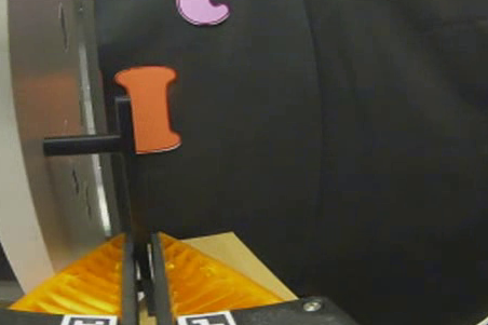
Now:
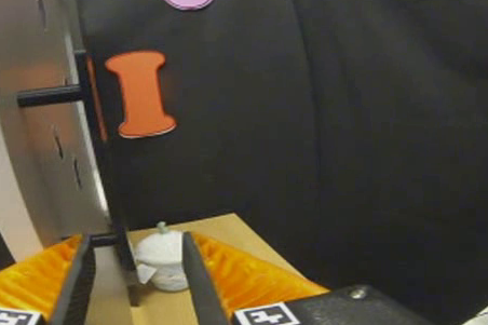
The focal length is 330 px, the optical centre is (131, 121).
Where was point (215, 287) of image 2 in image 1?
on the gripper
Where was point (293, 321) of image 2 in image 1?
on the gripper
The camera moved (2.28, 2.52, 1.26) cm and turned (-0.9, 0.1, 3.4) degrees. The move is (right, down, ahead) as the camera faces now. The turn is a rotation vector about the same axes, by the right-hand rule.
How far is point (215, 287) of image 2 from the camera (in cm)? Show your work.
In image 1: it moves with the camera, so can't triangulate
Depth by eye ≈ 9.3 cm
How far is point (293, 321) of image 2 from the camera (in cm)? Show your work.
In image 1: it moves with the camera, so can't triangulate
Depth by eye ≈ 5.9 cm
